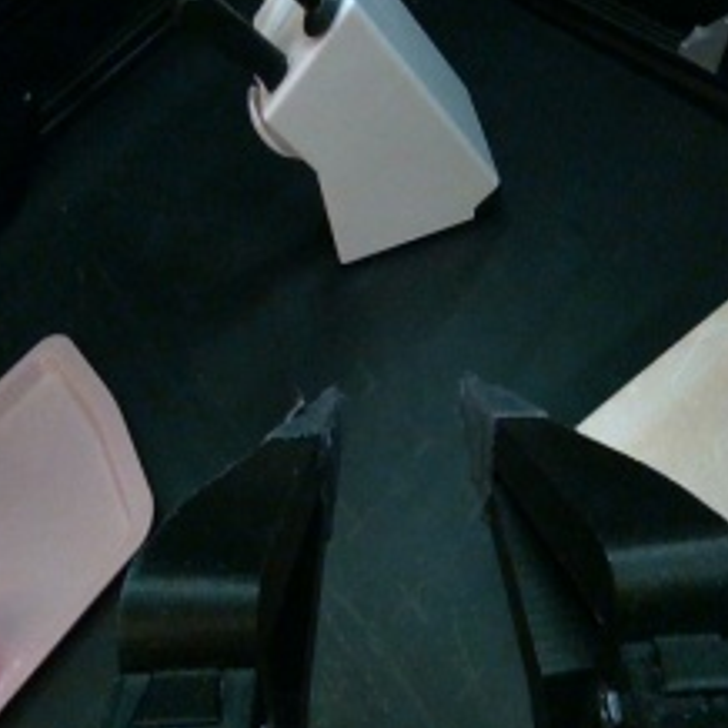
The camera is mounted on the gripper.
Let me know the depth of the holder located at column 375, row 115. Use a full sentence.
Measured from the camera, the holder located at column 375, row 115 is 0.273 meters away.
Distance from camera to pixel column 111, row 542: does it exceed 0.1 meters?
Yes.
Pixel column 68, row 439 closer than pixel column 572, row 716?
No.
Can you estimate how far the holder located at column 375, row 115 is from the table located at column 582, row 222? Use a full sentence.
The table located at column 582, row 222 and the holder located at column 375, row 115 sit about 0.146 meters from each other.
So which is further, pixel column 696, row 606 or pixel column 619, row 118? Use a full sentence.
Of the pair pixel column 696, row 606 and pixel column 619, row 118, the one farther out is pixel column 619, row 118.
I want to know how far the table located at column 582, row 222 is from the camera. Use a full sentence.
The table located at column 582, row 222 lies at roughly 0.326 meters from the camera.
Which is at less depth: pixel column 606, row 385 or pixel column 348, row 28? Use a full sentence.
Of pixel column 606, row 385 and pixel column 348, row 28, the shallower in depth is pixel column 348, row 28.
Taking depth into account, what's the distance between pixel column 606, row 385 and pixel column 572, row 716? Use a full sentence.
The distance from pixel column 606, row 385 to pixel column 572, row 716 is 0.205 meters.
